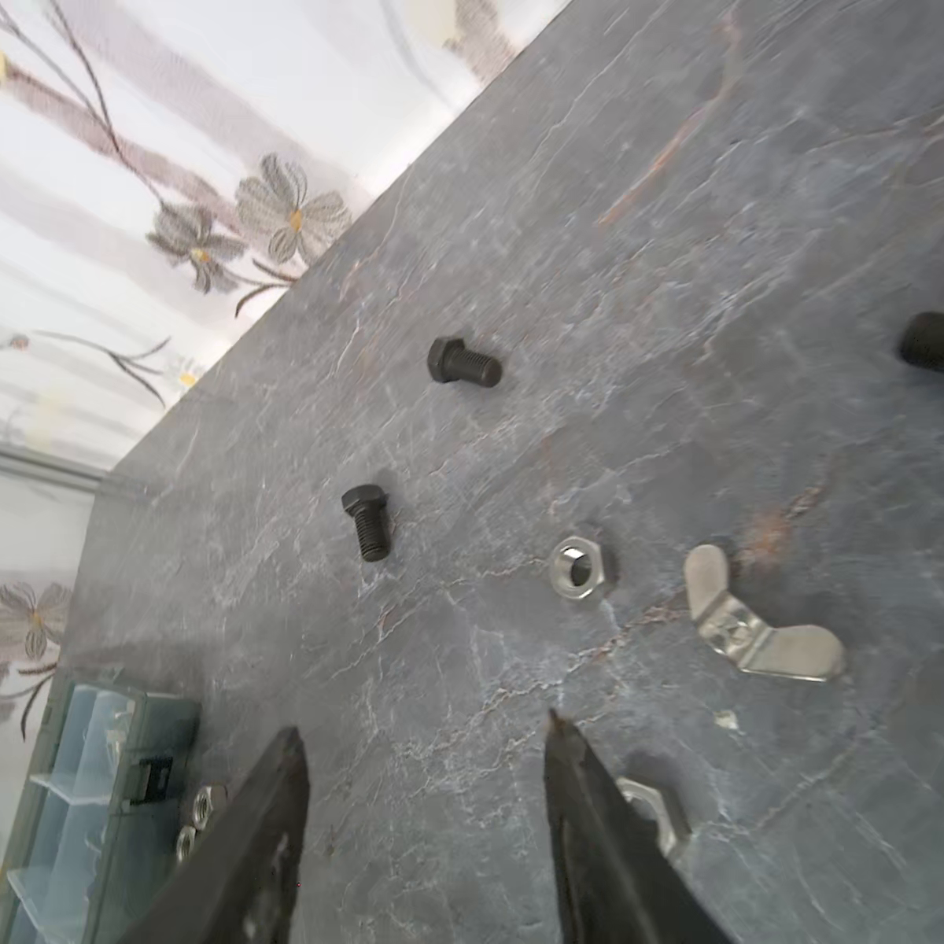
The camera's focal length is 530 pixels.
Gripper fingertips — closer to the shiny silver metal wing nut at column 767, row 650 or the black screw at column 452, row 362? Return JSON.
Answer:
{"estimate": "shiny silver metal wing nut"}
